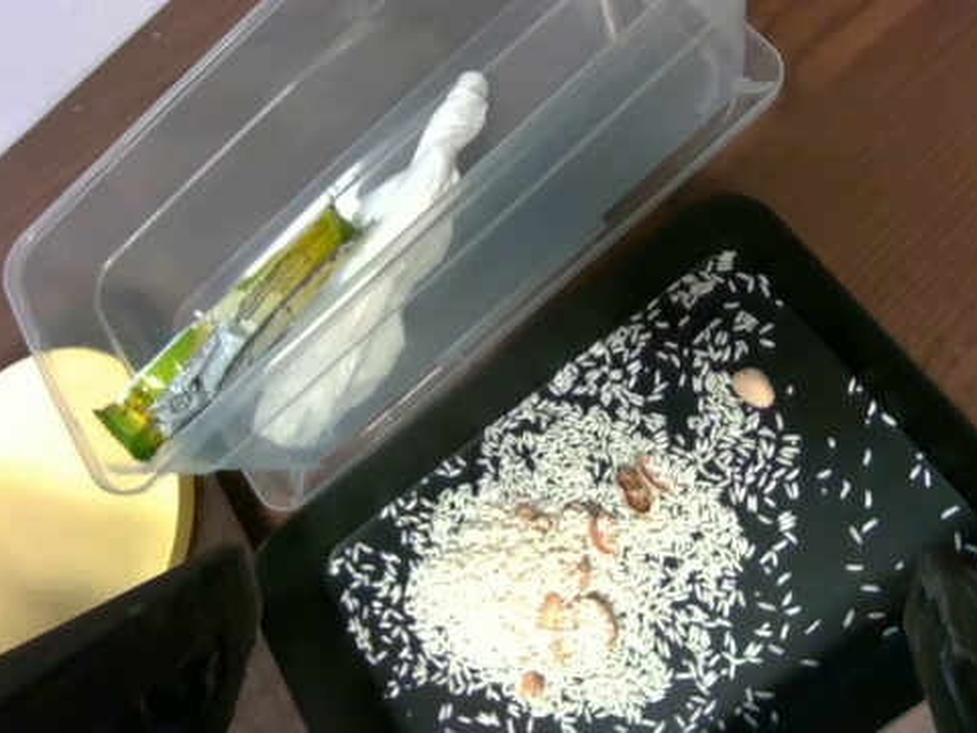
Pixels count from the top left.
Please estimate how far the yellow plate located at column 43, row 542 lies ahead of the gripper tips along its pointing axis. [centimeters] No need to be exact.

21 centimeters.

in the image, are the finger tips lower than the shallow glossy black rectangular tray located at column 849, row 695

No.

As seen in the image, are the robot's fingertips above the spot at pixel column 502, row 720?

Yes.

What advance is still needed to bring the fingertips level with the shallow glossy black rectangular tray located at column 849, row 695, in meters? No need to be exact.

0.10 meters.

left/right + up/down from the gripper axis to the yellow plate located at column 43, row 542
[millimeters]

Left 291 millimeters, down 166 millimeters.

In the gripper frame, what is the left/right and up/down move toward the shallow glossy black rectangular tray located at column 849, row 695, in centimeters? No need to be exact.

Right 10 centimeters, down 14 centimeters.

